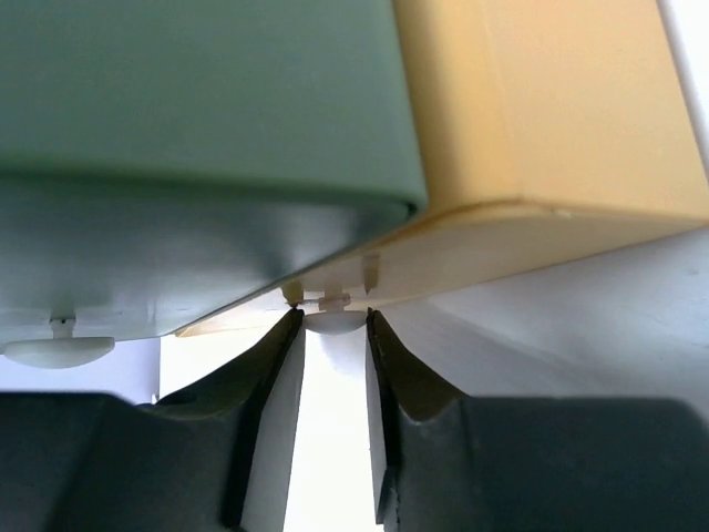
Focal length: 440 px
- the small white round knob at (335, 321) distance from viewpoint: 13.9cm
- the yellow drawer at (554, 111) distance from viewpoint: 6.2cm
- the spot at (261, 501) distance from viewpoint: 7.9cm
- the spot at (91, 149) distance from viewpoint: 3.6cm
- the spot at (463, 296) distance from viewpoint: 14.5cm
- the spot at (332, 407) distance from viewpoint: 22.5cm
